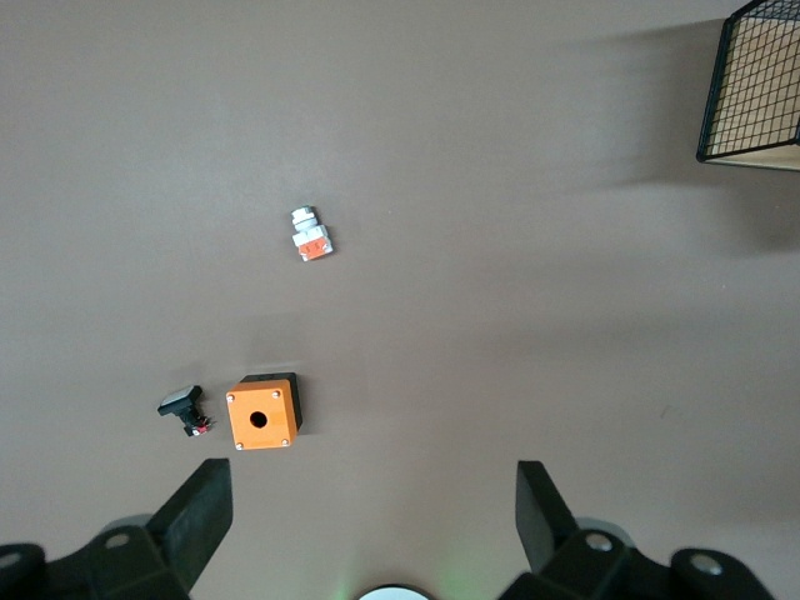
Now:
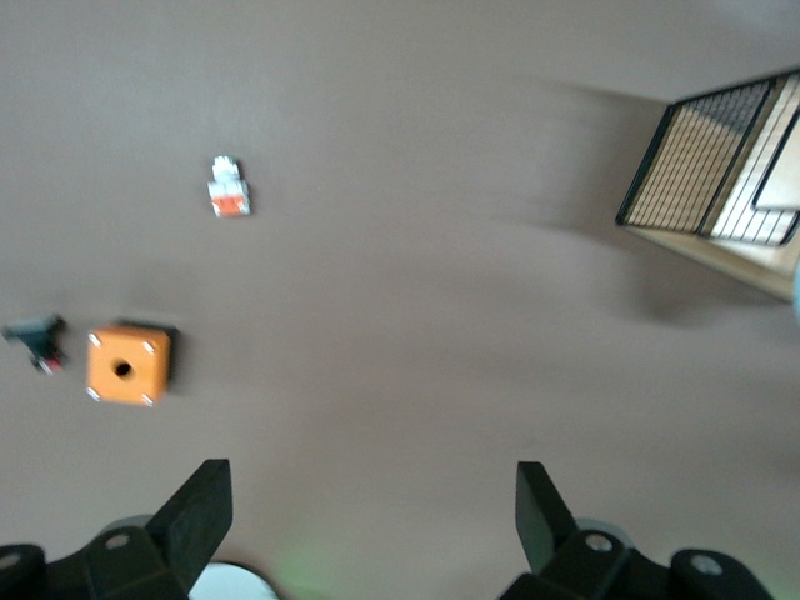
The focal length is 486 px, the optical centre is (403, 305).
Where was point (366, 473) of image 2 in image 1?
[502, 473]
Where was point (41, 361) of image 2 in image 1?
[192, 428]
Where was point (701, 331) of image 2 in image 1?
out of view
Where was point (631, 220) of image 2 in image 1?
[715, 151]
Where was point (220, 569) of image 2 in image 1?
[382, 591]
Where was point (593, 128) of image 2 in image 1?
[645, 72]
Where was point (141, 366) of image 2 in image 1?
[274, 414]
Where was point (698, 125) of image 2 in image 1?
[764, 30]
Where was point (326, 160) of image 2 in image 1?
[390, 184]
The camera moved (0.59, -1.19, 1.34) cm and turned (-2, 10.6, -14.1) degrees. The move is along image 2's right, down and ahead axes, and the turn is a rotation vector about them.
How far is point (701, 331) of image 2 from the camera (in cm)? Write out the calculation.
Match in image 1: out of view, so can't triangulate
Depth ≈ 66.5 cm
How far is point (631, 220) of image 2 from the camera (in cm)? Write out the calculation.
Match in image 1: (715, 151)
Lens distortion: small
Without the rotation = (715, 151) rotated by (2, -10.6, 14.1) degrees = (629, 212)
Disparity in y = 212 - 220 = -8 px, too small to triangulate
Depth ≈ 59.4 cm
